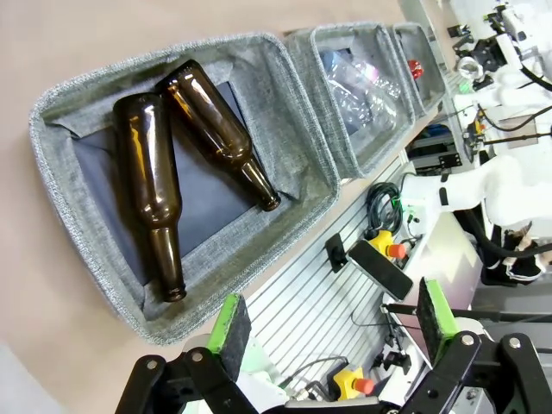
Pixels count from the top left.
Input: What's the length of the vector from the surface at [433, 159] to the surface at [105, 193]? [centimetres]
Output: Roughly 203.9 cm in a straight line.
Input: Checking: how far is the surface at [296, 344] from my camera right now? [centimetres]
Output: 63.8 cm.
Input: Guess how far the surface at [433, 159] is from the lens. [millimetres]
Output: I'd say 1879 mm.
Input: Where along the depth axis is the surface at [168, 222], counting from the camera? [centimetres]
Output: Looks like 27.4 cm.
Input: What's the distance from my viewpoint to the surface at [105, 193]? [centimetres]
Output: Maybe 27.0 cm.
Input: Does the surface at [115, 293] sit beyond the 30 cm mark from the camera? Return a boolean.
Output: False
